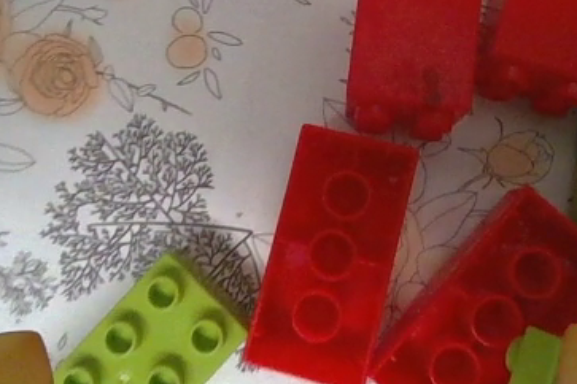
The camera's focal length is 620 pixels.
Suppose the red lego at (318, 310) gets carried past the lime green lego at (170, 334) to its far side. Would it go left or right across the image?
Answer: left
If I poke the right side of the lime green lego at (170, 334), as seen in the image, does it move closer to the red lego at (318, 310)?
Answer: no
